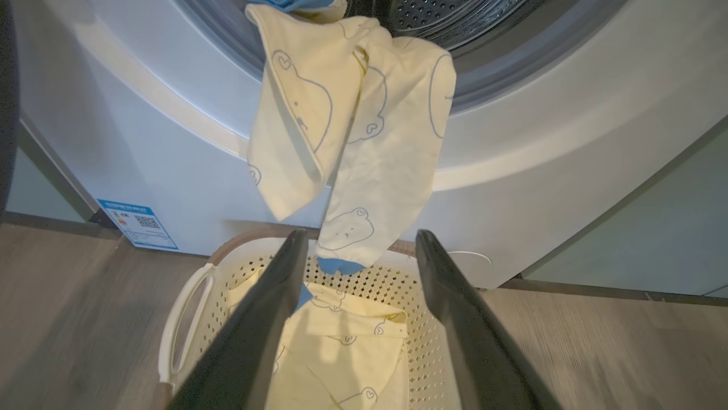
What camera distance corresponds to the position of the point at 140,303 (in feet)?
1.314

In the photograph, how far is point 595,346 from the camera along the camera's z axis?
0.485m

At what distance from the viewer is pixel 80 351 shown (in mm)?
350

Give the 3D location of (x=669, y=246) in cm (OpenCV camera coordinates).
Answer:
(41.6, 6.4, 35.8)

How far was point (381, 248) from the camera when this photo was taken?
13.80 inches

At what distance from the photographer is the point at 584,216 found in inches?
12.24

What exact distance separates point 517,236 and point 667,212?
0.163m

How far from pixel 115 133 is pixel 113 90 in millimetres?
52

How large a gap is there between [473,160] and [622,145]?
122 millimetres

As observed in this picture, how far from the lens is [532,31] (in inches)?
7.78

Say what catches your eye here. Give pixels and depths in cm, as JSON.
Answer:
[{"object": "hanging garment", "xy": [352, 125], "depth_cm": 22.5}]

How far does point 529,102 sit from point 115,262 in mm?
599

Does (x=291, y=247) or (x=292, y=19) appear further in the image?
(x=292, y=19)

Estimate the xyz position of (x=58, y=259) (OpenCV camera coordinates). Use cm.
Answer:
(-48.4, 9.5, 41.2)

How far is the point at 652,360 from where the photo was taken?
491 mm

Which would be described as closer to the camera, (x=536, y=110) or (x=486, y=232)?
(x=536, y=110)

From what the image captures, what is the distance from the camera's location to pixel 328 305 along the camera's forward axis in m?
0.393

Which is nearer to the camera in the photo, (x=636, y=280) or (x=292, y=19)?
(x=292, y=19)
